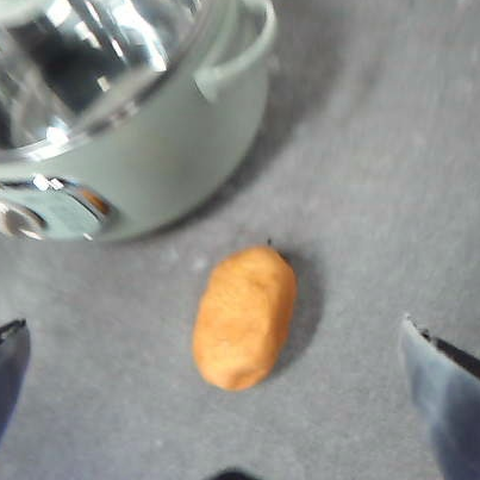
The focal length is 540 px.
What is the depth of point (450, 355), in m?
0.11
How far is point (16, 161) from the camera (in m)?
0.32
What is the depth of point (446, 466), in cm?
11.3
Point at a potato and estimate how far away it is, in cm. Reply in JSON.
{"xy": [245, 318], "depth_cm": 31.5}
